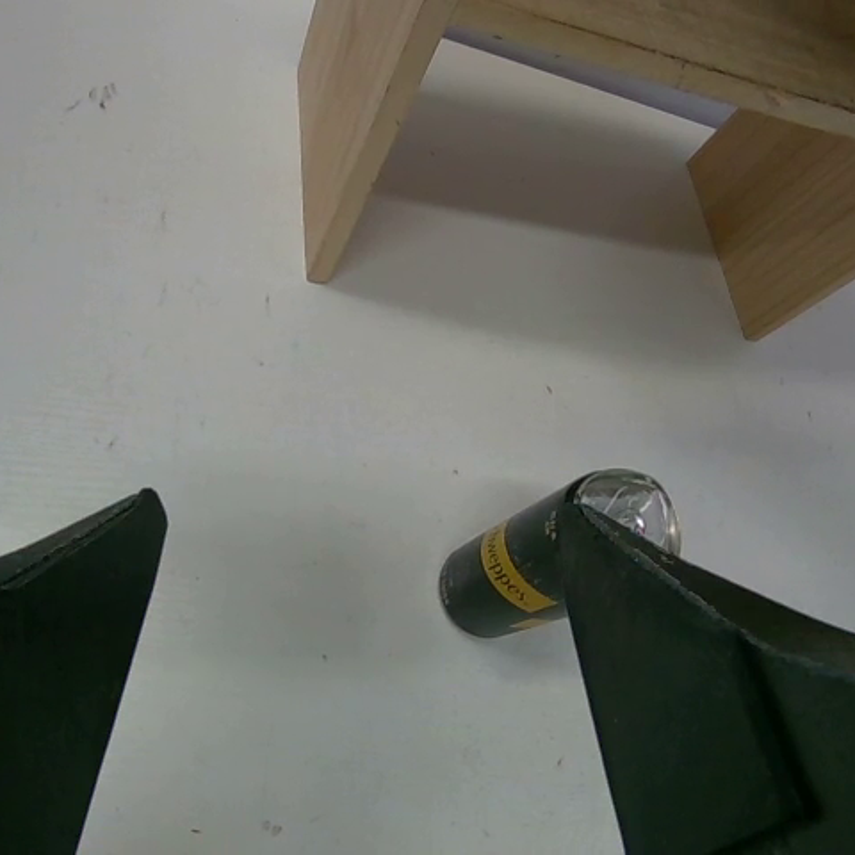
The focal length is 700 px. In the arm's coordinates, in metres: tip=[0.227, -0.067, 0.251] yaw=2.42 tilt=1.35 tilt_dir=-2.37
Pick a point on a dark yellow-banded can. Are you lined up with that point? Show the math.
Dark yellow-banded can: pixel (501, 583)
Spot straight below the gripper: (209, 661)
Offset right in the image ≈ 0.126 m
Offset up in the image ≈ 0.035 m
Image right, in the arm's axes = (cos(yaw), sin(yaw)) = (cos(2.42), sin(2.42)) = (-0.751, 0.661)
Image up, in the arm's axes = (-sin(yaw), cos(yaw)) = (-0.661, -0.751)
Move = offset right * image right + offset up * image up = 0.126 * (-0.751, 0.661) + 0.035 * (-0.661, -0.751) = (-0.118, 0.057) m
Goal = tip + move = (0.227, -0.067) + (-0.118, 0.057) = (0.109, -0.010) m
Distance to move = sqrt((-0.118)^2 + 0.057^2) = 0.131 m
Lined up (within 0.02 m)? 0.131 >= 0.02, so no
